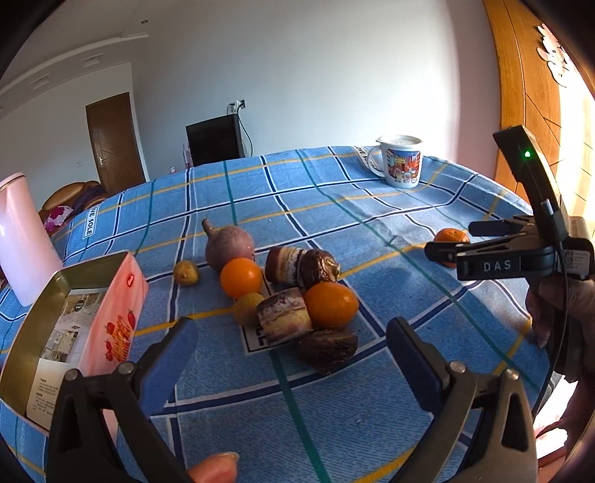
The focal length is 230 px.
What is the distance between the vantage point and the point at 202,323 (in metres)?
0.172

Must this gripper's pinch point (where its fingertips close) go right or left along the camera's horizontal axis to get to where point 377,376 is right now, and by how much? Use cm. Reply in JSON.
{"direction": "right", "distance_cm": 5.6}

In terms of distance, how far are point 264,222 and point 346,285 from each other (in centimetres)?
15.9

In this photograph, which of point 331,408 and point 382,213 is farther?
point 382,213

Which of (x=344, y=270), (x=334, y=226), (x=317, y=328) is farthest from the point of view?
(x=334, y=226)

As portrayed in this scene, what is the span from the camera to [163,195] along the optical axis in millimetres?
375

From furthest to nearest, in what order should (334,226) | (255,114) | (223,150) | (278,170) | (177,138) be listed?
(177,138) → (223,150) → (255,114) → (278,170) → (334,226)

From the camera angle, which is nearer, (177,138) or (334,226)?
(334,226)

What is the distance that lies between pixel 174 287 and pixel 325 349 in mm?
170

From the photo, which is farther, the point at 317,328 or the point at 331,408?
the point at 317,328

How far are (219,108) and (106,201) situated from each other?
1.742 meters

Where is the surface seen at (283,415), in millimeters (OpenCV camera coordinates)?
(-4, 95, 110)

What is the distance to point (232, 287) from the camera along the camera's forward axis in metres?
0.176

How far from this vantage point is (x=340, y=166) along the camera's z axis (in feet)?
1.468

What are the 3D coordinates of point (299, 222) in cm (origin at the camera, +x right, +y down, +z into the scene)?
(1.1, -4.3, 30.7)

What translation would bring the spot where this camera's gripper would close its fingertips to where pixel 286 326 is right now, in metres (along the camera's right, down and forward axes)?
(-0.002, 0.010, 0.006)

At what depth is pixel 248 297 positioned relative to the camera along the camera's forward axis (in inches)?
6.60

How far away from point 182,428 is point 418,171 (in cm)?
52.1

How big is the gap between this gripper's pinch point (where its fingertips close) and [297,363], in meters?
0.040

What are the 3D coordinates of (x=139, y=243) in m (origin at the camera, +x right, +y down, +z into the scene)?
(-0.237, -0.016, 0.299)

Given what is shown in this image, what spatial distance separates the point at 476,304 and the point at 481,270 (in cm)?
5.2

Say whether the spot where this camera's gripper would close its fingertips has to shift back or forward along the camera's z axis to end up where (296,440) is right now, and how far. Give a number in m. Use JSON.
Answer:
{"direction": "back", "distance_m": 0.035}

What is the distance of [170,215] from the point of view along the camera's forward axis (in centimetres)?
35.4

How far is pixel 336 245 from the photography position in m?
0.248

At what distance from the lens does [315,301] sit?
155mm

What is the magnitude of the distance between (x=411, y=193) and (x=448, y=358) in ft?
1.127

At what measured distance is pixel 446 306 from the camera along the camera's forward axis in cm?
15.8
